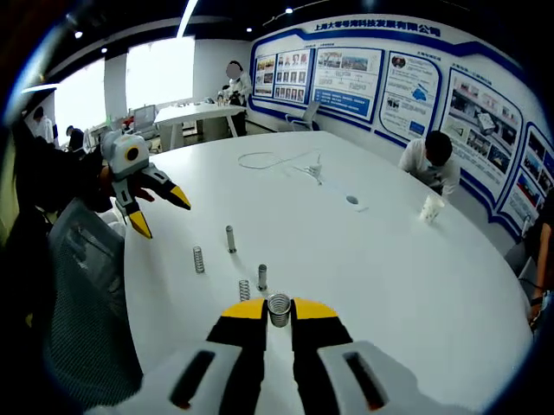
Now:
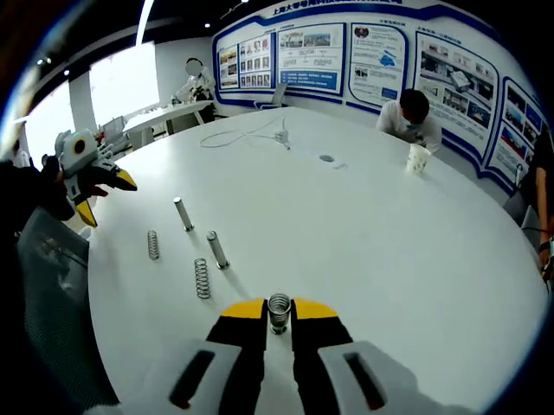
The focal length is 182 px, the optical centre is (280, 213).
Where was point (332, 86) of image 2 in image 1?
[364, 112]
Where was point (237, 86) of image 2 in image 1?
[271, 95]
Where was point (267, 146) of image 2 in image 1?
[300, 177]
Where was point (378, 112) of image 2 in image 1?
[404, 146]
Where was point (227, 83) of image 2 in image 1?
[261, 91]
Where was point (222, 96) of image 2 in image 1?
[255, 102]
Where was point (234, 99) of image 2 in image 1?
[266, 108]
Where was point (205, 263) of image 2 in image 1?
[248, 283]
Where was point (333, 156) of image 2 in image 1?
[358, 199]
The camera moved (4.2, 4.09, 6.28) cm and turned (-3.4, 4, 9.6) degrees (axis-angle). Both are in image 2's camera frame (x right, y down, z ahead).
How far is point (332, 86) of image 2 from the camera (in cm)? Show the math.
In image 1: (364, 112)
Lens distortion: too large to triangulate
Depth ≈ 183.2 cm
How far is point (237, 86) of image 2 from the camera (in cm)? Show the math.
In image 1: (271, 95)
Lens distortion: too large to triangulate
Depth ≈ 316.6 cm
